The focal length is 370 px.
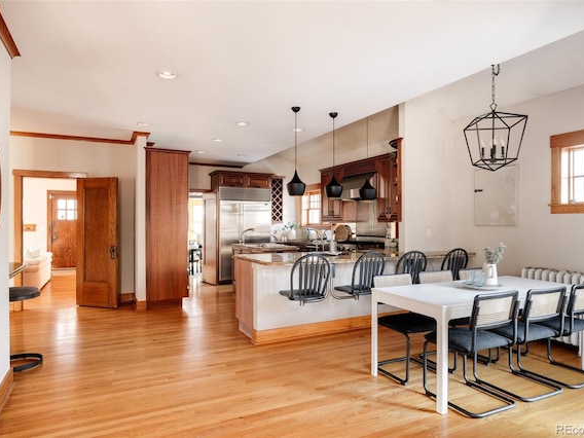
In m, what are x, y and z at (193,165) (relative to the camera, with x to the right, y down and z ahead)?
(-2.12, -1.17, 8.10)

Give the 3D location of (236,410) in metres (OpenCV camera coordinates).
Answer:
(-0.39, 1.37, 2.67)

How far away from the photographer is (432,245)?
5373 mm

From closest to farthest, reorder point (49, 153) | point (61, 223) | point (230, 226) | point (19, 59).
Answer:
point (19, 59) < point (49, 153) < point (230, 226) < point (61, 223)

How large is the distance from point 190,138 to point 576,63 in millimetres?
4970

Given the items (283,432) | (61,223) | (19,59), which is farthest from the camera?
(61,223)

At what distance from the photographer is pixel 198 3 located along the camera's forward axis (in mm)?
2275

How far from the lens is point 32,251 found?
25.5ft

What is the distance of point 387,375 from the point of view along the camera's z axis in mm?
3242

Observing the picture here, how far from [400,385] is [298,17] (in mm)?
2871

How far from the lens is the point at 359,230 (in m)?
7.13

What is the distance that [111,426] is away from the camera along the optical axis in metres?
2.47

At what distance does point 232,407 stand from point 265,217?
569cm

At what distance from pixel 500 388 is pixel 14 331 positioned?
5293 millimetres

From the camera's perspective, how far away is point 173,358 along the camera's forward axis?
12.1ft

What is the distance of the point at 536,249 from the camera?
4.37 meters

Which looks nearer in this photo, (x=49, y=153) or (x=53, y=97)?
(x=53, y=97)

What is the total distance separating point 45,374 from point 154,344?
1042 millimetres

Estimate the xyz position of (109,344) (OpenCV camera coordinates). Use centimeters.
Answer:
(-200, 138, 410)

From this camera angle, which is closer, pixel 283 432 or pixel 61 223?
pixel 283 432

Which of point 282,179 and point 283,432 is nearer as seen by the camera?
point 283,432

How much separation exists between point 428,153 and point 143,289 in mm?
4672

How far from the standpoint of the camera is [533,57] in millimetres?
3807
